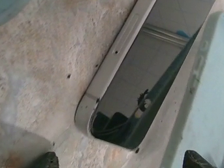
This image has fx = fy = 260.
Euclidean distance, fingertips → the dark slab at (x=170, y=30)? In inches, please. Roughly is fine. Tell me briefly.
3 inches away.
